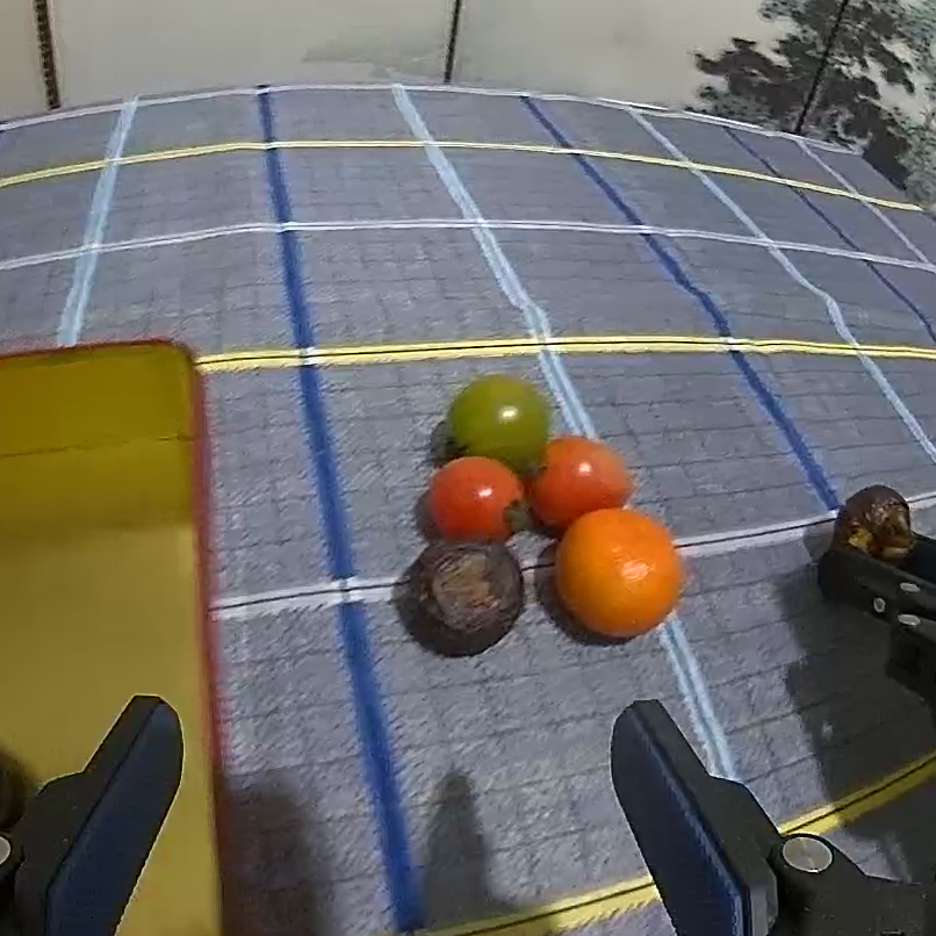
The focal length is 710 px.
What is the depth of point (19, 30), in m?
0.618
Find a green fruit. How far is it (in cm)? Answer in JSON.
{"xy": [497, 415], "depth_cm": 23.2}
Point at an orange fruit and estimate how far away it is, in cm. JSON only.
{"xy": [620, 566], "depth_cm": 20.0}
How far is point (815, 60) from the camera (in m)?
0.681
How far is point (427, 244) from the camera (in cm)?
34.7
